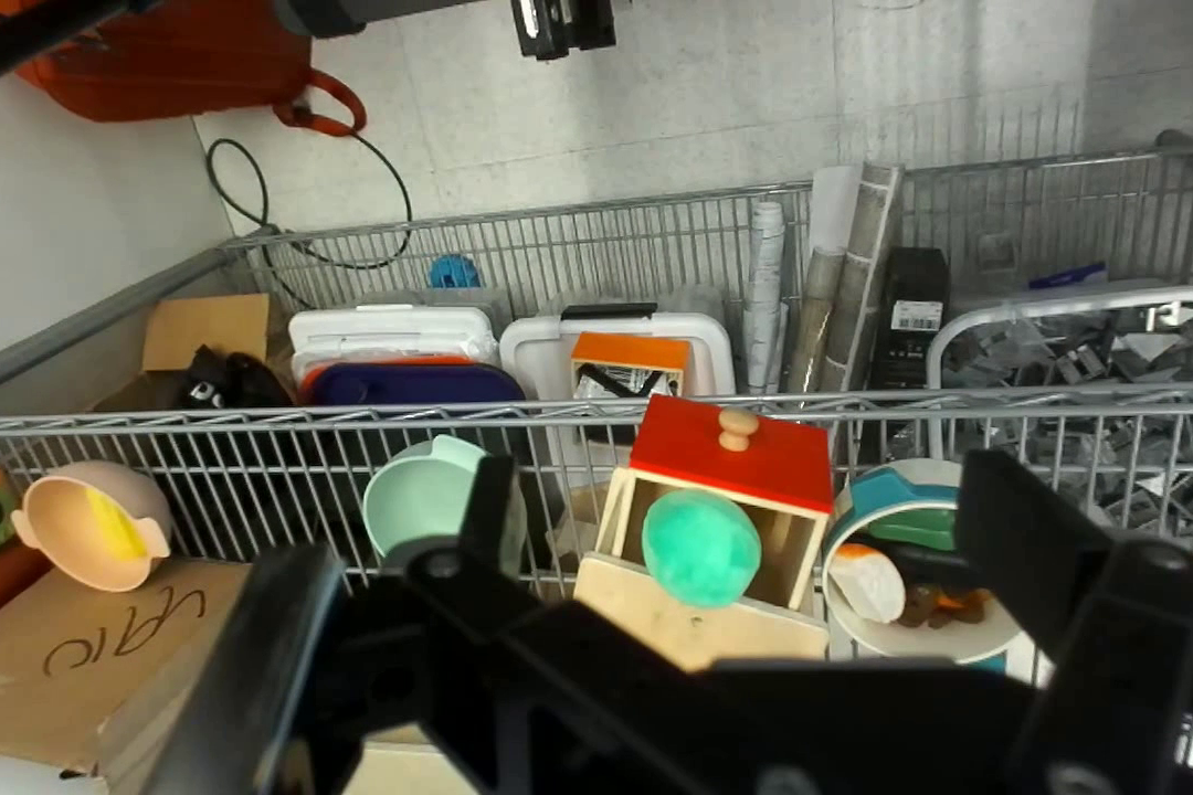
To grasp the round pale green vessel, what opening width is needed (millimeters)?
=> 65 mm
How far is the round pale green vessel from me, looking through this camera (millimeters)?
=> 430 mm
